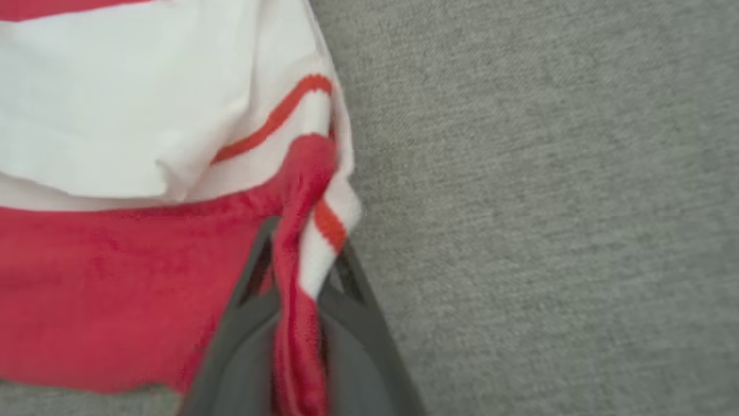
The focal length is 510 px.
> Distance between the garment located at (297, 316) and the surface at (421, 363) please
3 centimetres
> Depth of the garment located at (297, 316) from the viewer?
8 centimetres
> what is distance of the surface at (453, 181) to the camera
12 centimetres
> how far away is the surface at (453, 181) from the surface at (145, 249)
7 centimetres
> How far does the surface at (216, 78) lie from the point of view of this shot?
11 centimetres
